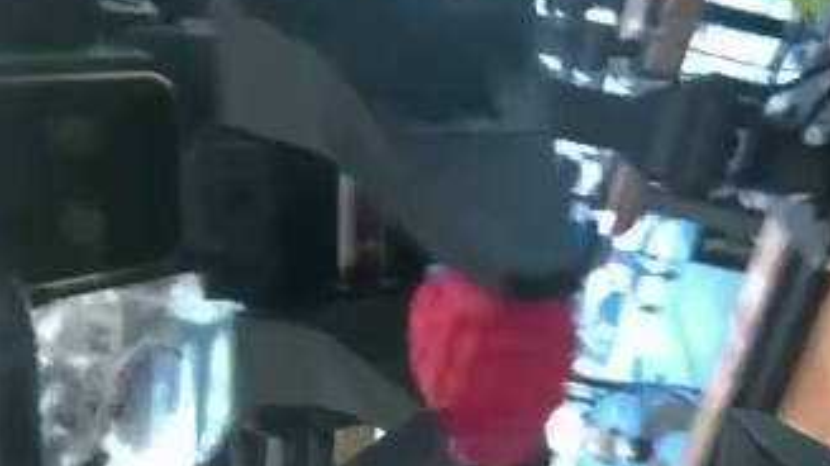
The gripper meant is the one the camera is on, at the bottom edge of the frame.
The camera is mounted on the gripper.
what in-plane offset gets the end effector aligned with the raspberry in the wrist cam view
The in-plane displacement between the gripper axis and the raspberry amounts to 1.4 centimetres to the left and 1.4 centimetres up.
